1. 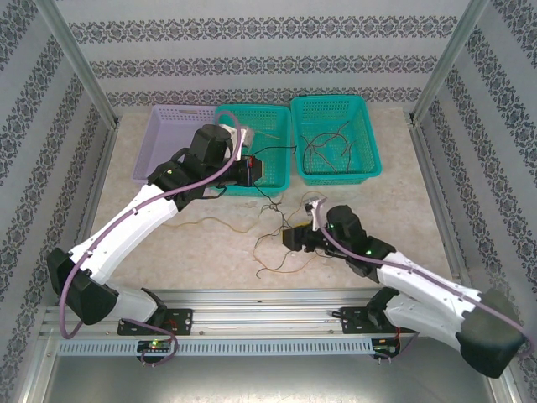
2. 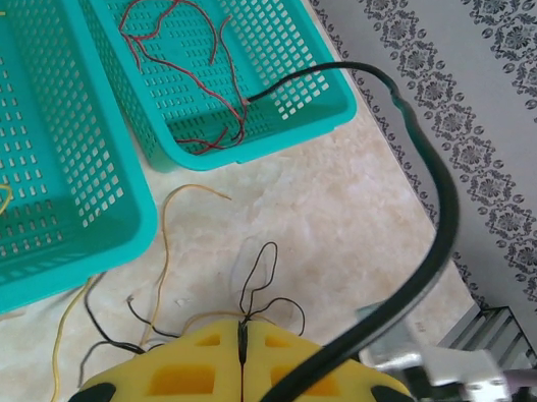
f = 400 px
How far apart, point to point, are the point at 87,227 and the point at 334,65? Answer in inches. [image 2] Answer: 12.8 in
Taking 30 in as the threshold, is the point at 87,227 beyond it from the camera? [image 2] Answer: No
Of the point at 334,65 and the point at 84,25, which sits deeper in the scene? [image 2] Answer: The point at 334,65
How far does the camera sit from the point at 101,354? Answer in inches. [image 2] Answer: 13.1 in
